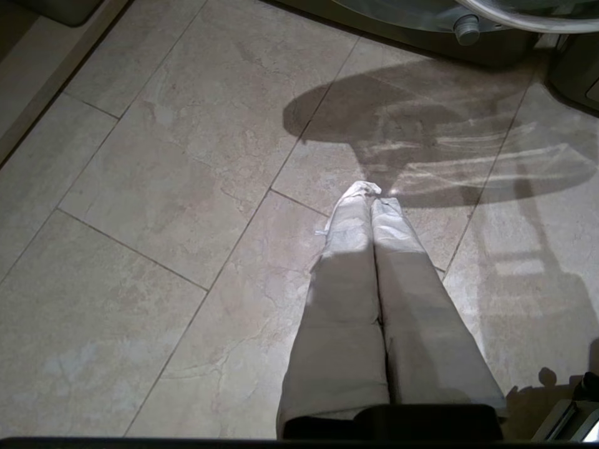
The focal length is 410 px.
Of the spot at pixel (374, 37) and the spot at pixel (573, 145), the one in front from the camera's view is the spot at pixel (573, 145).
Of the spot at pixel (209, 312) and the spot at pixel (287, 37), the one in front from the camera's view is the spot at pixel (209, 312).
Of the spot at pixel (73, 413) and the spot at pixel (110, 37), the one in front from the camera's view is the spot at pixel (73, 413).
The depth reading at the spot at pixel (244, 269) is 69 centimetres.
